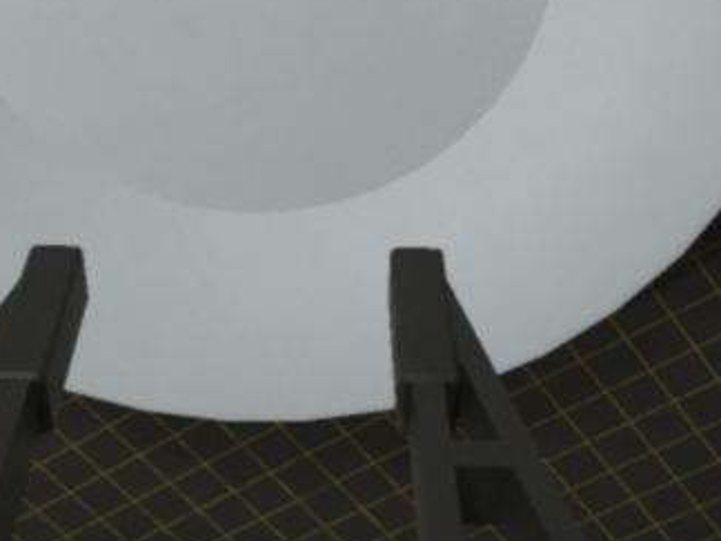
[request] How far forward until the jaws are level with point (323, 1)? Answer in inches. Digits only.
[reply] 4.8
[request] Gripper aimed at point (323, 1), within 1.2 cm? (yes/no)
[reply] no
